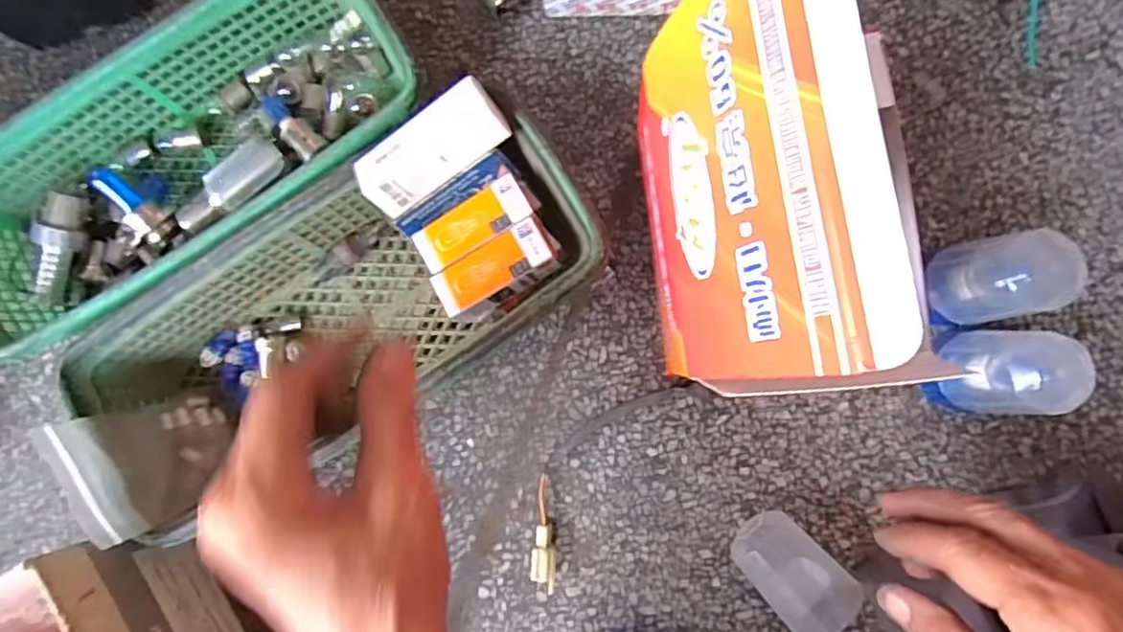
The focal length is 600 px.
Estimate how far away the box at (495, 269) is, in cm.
32.9
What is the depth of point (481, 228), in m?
0.318
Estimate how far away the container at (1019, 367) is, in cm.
31.5
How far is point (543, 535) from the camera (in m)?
0.351
